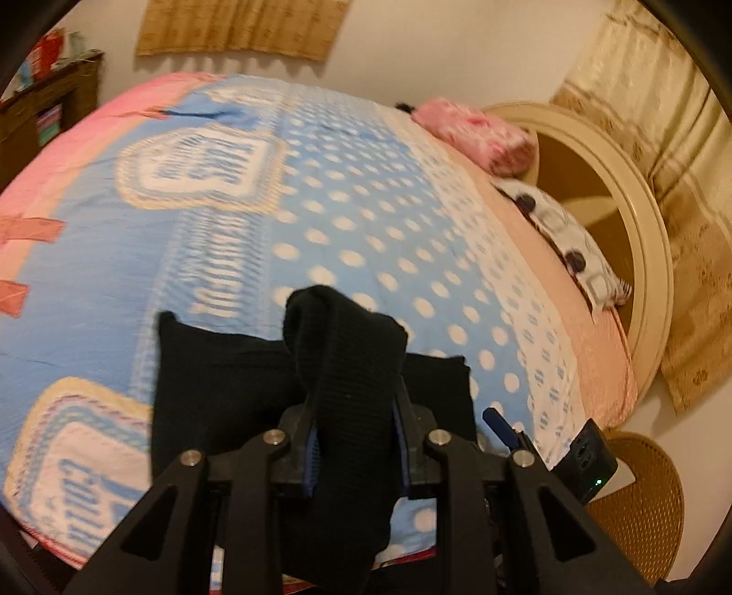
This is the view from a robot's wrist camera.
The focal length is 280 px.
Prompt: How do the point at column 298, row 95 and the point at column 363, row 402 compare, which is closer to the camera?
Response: The point at column 363, row 402

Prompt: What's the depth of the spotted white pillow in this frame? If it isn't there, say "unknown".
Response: 71.8cm

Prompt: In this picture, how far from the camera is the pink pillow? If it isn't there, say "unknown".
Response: 97.6cm

